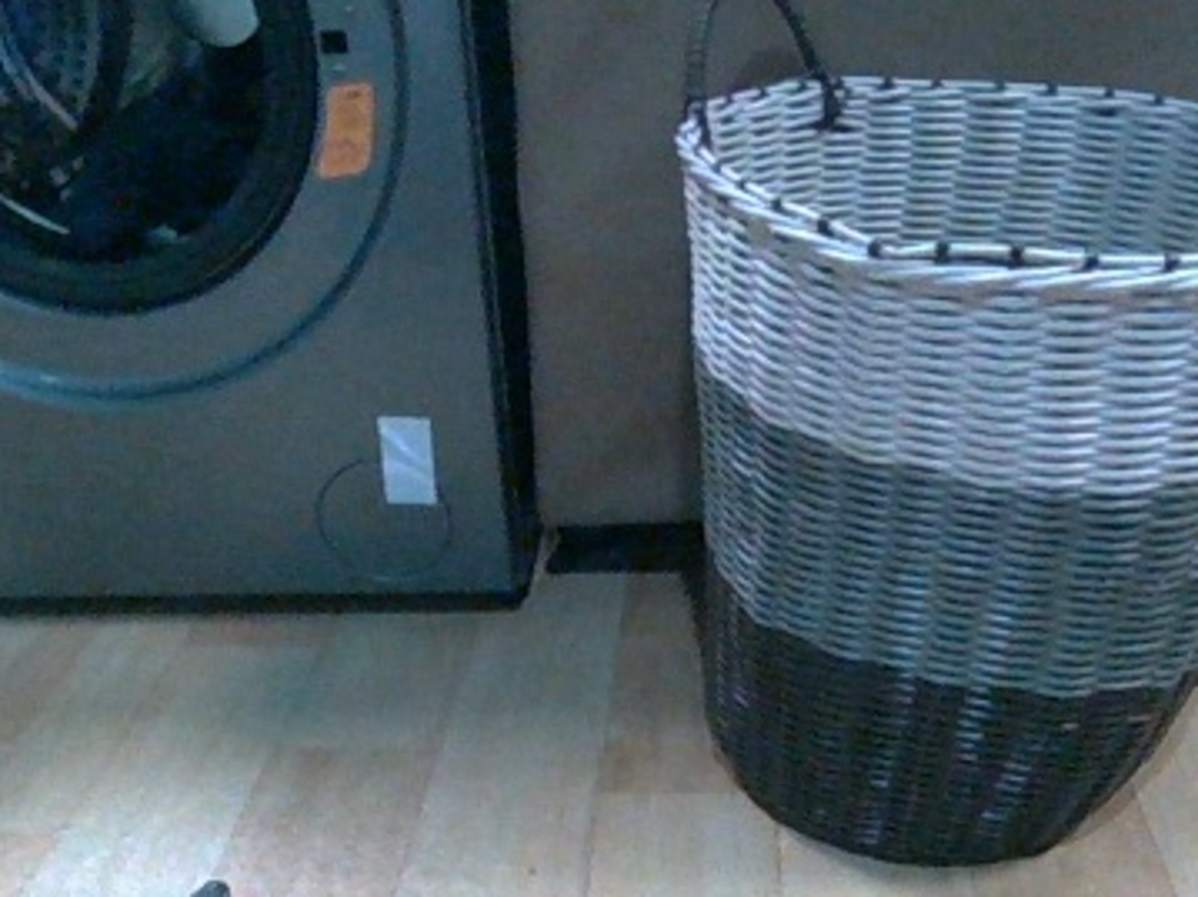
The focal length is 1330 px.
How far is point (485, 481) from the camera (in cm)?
102.7
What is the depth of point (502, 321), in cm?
102.0
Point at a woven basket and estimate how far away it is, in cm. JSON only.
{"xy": [1039, 341], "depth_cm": 64.9}
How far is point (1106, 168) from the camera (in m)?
0.91
